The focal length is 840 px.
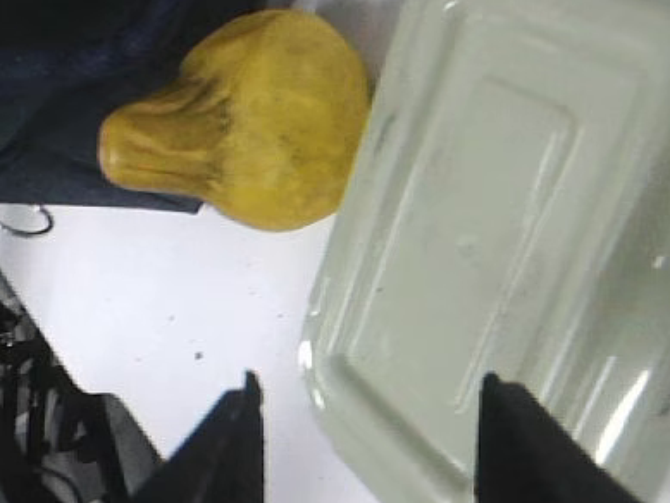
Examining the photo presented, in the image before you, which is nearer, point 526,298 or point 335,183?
point 526,298

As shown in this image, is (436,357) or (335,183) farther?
(335,183)

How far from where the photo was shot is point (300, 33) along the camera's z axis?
0.29 meters

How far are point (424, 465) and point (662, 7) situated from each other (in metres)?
0.11

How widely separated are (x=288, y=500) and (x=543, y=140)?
0.727 feet

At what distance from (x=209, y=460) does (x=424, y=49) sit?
13.6 cm

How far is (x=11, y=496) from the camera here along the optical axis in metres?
0.57

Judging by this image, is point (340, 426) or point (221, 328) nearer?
point (340, 426)

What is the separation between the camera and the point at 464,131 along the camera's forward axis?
194 mm

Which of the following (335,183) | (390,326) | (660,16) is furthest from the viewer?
(335,183)

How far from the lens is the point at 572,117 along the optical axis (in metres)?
0.17

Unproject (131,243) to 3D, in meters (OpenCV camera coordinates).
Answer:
(-0.112, -0.004, 0.474)

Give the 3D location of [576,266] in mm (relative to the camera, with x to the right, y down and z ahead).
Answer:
(48, 3, 168)

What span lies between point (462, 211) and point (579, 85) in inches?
1.58

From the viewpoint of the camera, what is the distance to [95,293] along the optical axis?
0.51 m

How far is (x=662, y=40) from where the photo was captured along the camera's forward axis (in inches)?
6.04

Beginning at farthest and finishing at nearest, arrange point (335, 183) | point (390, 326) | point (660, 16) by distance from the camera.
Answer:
point (335, 183), point (390, 326), point (660, 16)

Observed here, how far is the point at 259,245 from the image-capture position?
1.210ft

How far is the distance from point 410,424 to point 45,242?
436 millimetres

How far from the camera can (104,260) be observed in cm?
50.4

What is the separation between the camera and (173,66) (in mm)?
307

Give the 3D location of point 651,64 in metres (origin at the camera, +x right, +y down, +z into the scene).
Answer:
(0.059, -0.035, 0.155)

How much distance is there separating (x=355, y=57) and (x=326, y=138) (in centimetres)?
3.6
